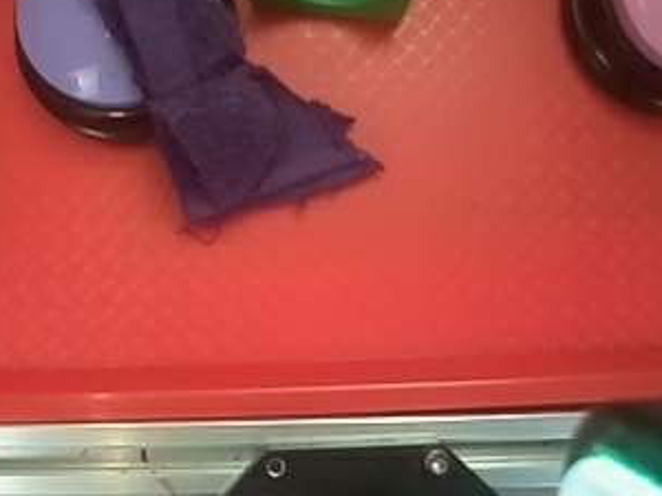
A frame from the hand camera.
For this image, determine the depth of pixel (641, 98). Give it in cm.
28.7 centimetres
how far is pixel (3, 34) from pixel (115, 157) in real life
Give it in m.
0.069 metres
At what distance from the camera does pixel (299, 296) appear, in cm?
28.5 centimetres
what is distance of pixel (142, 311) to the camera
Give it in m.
0.281 metres
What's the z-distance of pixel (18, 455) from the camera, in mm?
274 millimetres
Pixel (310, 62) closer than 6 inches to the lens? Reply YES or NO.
NO
